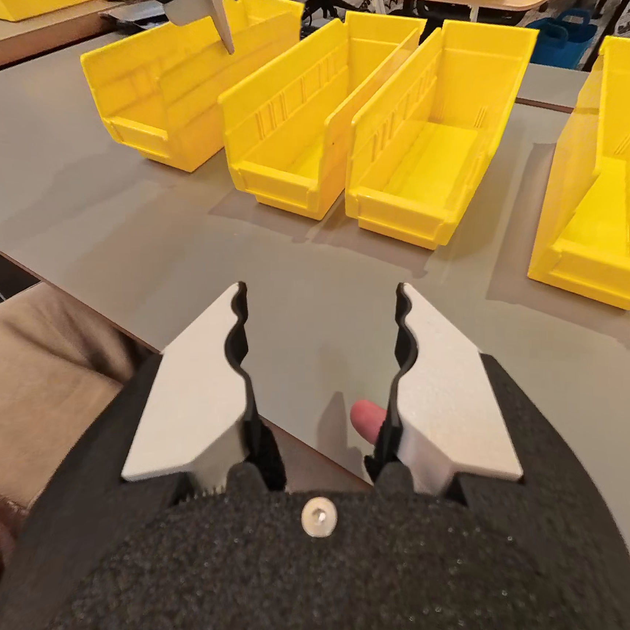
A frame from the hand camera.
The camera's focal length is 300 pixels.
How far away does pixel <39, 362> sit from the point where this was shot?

0.293 metres

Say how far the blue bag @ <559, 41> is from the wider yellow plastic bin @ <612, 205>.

2.055 metres

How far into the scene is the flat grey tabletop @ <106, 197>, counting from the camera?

0.351 metres

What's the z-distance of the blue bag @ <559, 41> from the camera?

1.516 metres

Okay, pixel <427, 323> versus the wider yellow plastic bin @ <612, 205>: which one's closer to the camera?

pixel <427, 323>

